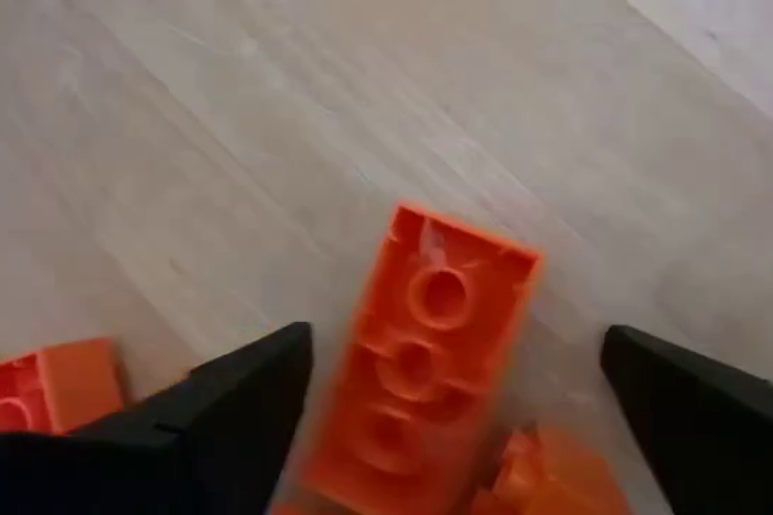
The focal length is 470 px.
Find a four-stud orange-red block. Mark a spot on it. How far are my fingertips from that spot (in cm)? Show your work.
Where the fingertips would meet: pixel (471, 338), depth ≈ 10.9 cm
Four-stud orange-red block: pixel (441, 309), depth ≈ 9.9 cm
Ahead = object depth - fingertip depth = 9.9 - 10.9 = -1.0 cm
Right of the fingertips ≈ -0.7 cm
Down from the fingertips ≈ -0.8 cm
Distance = sqrt(ahead^2 + right^2 + down^2) = sqrt((-1.0)^2 + (-0.7)^2 + (-0.8)^2) = 1.5 cm
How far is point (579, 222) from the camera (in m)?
0.113
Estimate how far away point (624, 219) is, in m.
0.111
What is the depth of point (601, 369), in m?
0.111
